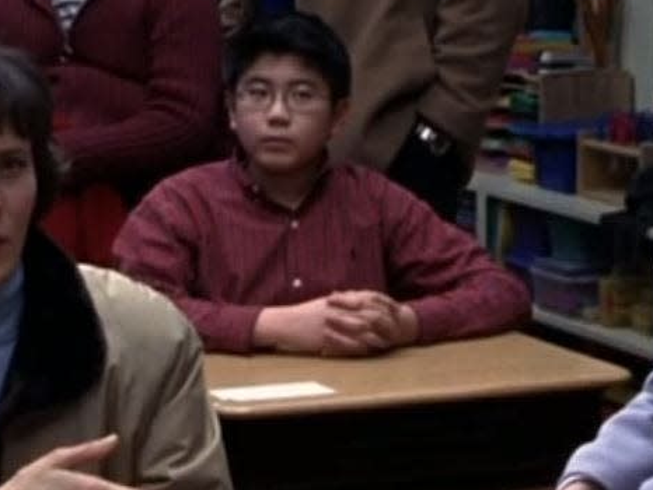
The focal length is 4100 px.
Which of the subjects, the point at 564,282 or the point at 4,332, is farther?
the point at 564,282

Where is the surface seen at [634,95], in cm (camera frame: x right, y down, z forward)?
(72, -35, 963)

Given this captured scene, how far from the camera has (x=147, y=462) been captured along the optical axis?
4332mm

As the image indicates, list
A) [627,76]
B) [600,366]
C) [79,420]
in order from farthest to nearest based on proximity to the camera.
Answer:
[627,76], [600,366], [79,420]

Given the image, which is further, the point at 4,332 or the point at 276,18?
the point at 276,18

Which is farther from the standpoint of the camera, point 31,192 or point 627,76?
point 627,76

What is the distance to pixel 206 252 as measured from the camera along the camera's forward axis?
6.10 meters

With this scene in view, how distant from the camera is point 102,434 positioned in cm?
434

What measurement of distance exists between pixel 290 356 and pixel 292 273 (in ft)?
0.80

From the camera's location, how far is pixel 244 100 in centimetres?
624

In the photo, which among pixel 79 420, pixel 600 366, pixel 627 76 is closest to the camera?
pixel 79 420

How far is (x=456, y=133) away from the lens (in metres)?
6.84

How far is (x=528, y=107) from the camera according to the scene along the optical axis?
32.6 feet

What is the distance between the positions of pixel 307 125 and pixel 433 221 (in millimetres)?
241

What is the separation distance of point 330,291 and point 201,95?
3.18ft

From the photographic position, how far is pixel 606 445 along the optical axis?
15.6 feet

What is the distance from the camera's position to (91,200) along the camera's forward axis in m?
6.92

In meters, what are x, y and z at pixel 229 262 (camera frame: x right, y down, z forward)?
(-0.14, 0.03, 6.09)

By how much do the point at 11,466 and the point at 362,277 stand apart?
1879 millimetres

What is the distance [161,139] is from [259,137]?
790mm

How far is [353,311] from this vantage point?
583cm

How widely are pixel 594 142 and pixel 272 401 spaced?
4.11 m

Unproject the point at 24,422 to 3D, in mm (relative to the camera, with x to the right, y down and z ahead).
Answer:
(-318, 187, 4311)
